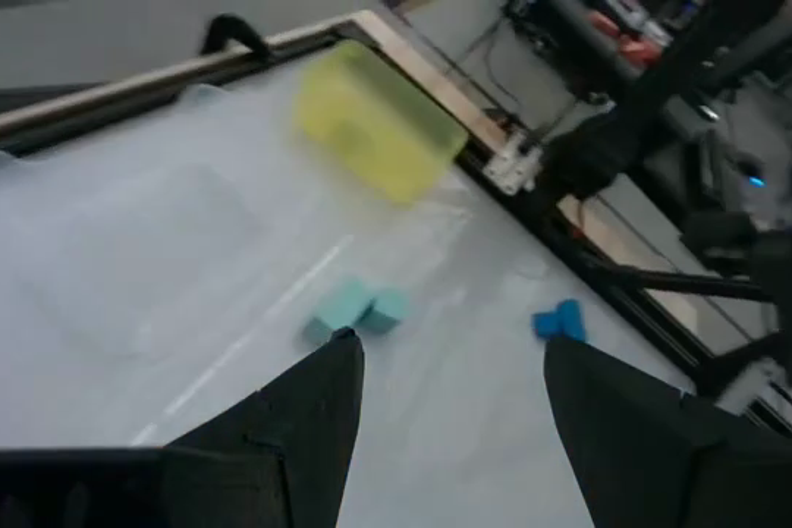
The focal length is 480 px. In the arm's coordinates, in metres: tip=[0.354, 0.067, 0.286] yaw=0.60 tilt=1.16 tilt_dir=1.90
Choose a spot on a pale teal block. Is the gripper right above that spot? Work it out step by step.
Pale teal block: pixel (345, 302)
Going straight down, the gripper lands: below the picture
Error right in the picture ≈ 0.061 m
Error up in the picture ≈ 0.192 m
Picture right, in the arm's axes = (cos(yaw), sin(yaw)) = (cos(0.60), sin(0.60)) = (0.825, 0.565)
Picture up, in the arm's axes = (-sin(yaw), cos(yaw)) = (-0.565, 0.825)
Move = error right * picture right + error up * picture up = 0.061 * (0.825, 0.565) + 0.192 * (-0.565, 0.825) = (-0.058, 0.193) m
New position = tip + move = (0.354, 0.067) + (-0.058, 0.193) = (0.296, 0.260) m
Length of the move = sqrt((-0.058)^2 + 0.193^2) = 0.202 m
Lined up (within 0.02 m)? 0.202 >= 0.02, so no
